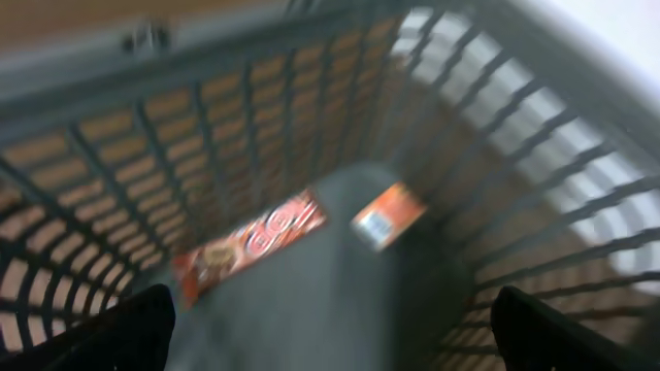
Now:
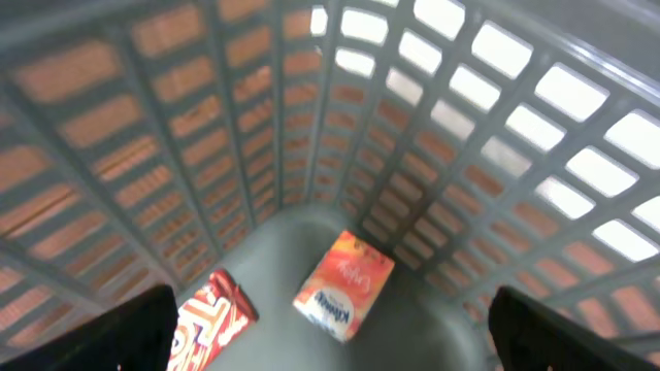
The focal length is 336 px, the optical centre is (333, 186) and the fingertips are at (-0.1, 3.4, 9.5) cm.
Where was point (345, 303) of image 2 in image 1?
[388, 223]
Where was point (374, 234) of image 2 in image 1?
[417, 189]
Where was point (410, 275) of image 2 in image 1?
[434, 223]
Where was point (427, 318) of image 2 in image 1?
[440, 255]
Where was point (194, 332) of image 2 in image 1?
[291, 219]
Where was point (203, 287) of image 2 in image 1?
[303, 192]
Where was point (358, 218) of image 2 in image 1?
[407, 176]
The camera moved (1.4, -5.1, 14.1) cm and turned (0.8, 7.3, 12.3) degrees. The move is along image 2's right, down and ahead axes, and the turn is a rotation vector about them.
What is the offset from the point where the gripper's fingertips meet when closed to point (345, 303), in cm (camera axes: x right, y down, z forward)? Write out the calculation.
In image 1: (388, 223)
Lens distortion: small
Without the rotation = (388, 223) rotated by (-0.8, -7.3, -12.3) degrees = (352, 219)
Shift in y = 219 − 303 = -84 px
Pixels from centre = 219 − 186 = 33 px
Depth = (focal length × move down − pixels from centre × move ahead) ÷ shift = (336 × (-5.1) − 33 × 14.1) ÷ (-84) = (-1713.6 − 465.3) ÷ (-84) = -2178.9 ÷ (-84) = 25.9 cm
Right of the camera = (x − centre x) × depth ÷ focal length = (345 − 333) × 25.9 ÷ 336 = 0.9 cm
Down from the camera = (y − centre y) × depth ÷ focal length = (303 − 186) × 25.9 ÷ 336 = 9.0 cm
From the fingertips = (right, down, depth) − fingertips = (0.9, 9.0, 25.9) − (-0.1, 3.4, 9.5) = (1.0, 5.6, 16.4) cm
Would the fingertips close on that exact spot? no
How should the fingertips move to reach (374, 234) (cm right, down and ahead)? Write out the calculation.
In image 1: (417, 189)
Lens distortion: small
Without the rotation = (417, 189) rotated by (-0.8, -7.3, -12.3) degrees = (372, 181)
Shift in y = 181 − 234 = -53 px
Pixels from centre = 181 − 186 = -5 px
Depth = (focal length × move down − pixels from centre × move ahead) ÷ shift = (336 × (-5.1) − (-5) × 14.1) ÷ (-53) = (-1713.6 − (-70.5)) ÷ (-53) = -1643.1 ÷ (-53) = 31.0 cm
Right of the camera = (x − centre x) × depth ÷ focal length = (374 − 333) × 31.0 ÷ 336 = 3.8 cm
Down from the camera = (y − centre y) × depth ÷ focal length = (234 − 186) × 31.0 ÷ 336 = 4.4 cm
From the fingertips = (right, down, depth) − fingertips = (3.8, 4.4, 31.0) − (-0.1, 3.4, 9.5) = (3.9, 1.0, 21.5) cm
Would the fingertips close on that exact spot? no
